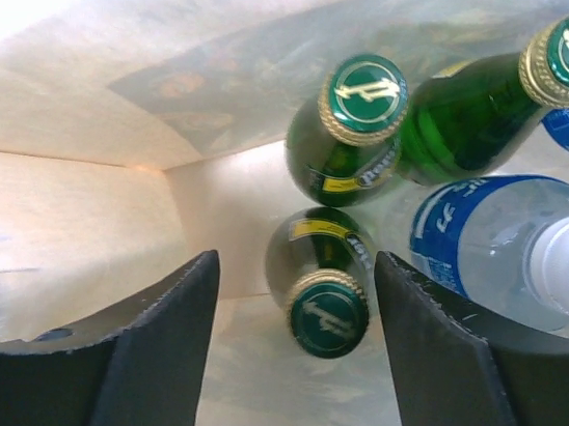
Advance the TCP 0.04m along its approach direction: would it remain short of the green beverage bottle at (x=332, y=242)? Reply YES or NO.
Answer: NO.
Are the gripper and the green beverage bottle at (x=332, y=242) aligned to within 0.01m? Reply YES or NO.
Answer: NO.
